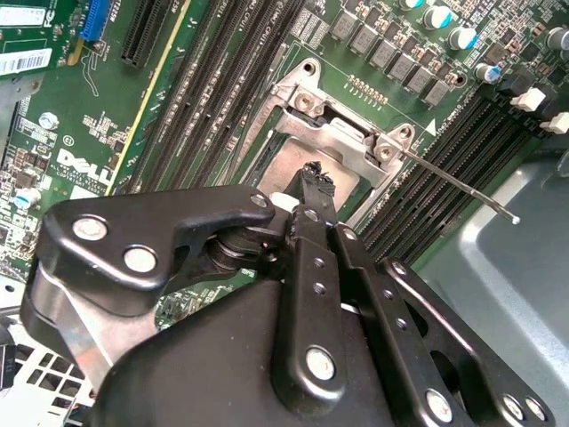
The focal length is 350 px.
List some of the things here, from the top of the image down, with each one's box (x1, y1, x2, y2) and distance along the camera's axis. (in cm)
- green computer motherboard: [0, 0, 569, 280]; 16.0 cm
- blue connector: [80, 0, 111, 42]; 14.0 cm
- black memory slot: [191, 0, 305, 188]; 15.5 cm
- black memory slot: [124, 0, 225, 193]; 15.6 cm
- black memory slot: [145, 0, 249, 191]; 16.7 cm
- black memory slot: [121, 0, 172, 68]; 13.7 cm
- black memory slot: [168, 0, 278, 189]; 16.9 cm
- cylindrical capacitor: [423, 6, 452, 29]; 14.0 cm
- cylindrical capacitor: [448, 27, 477, 50]; 14.4 cm
- cylindrical capacitor: [475, 63, 501, 84]; 15.0 cm
- white plastic connector: [510, 88, 546, 112]; 14.6 cm
- white plastic connector: [540, 112, 569, 134]; 15.2 cm
- cylindrical capacitor: [13, 188, 41, 210]; 17.4 cm
- white plastic connector: [269, 192, 300, 213]; 13.6 cm

